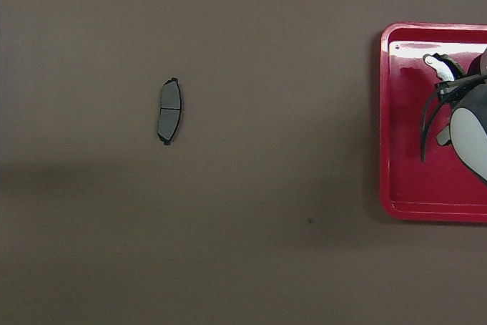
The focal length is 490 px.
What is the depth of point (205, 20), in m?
0.876
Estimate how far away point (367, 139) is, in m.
0.847
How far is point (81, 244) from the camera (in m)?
0.835
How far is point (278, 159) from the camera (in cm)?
84.6
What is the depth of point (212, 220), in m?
0.838
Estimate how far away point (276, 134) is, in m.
0.850
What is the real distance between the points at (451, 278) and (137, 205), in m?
0.541
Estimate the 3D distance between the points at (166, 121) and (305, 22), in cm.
30.2
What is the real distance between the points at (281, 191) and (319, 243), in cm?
10.8
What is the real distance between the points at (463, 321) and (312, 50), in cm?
51.8
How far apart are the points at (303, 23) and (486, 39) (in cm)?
31.7
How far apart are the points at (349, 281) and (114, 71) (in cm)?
53.8
